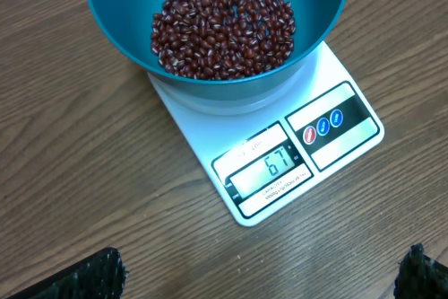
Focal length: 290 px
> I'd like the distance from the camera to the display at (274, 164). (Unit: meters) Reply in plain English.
The camera sees the display at (274, 164) at a depth of 0.241 meters.
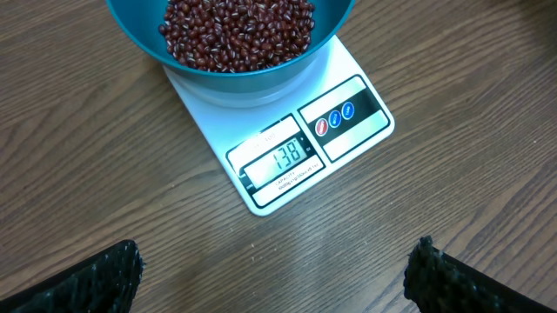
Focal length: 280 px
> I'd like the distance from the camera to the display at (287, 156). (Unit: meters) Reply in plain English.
The camera sees the display at (287, 156) at a depth of 0.240 meters.
